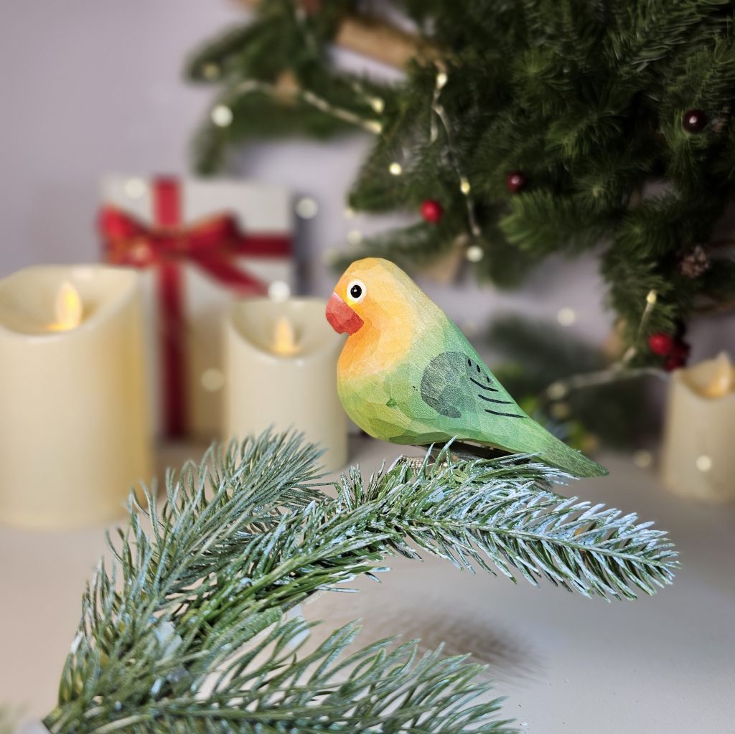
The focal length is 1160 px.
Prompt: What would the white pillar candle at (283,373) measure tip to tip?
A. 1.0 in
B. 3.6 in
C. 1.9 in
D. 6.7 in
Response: B. 3.6 in

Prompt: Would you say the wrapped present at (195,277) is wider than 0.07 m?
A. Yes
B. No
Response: A. Yes

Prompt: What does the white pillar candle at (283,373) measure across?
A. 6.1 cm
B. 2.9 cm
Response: A. 6.1 cm

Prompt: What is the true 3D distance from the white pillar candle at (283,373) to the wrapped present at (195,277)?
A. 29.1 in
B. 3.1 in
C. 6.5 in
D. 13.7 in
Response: C. 6.5 in

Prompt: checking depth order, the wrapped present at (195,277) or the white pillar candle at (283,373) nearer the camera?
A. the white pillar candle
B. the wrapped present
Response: A. the white pillar candle

